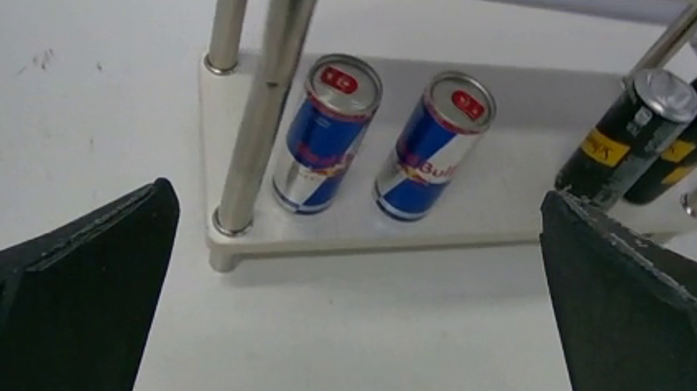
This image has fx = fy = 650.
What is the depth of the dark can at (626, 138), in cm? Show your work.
Actual span ≈ 5.2 cm
Opposite edges: (601, 120), (654, 159)
Apparent span = √((654 − 601)² + (159 − 120)²) = 66 px
Depth = focal length × actual span / apparent span = 650 × 5.2 / 66 = 51.2 cm
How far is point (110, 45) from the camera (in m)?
0.628
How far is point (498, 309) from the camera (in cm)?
58.3
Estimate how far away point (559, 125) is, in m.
0.661
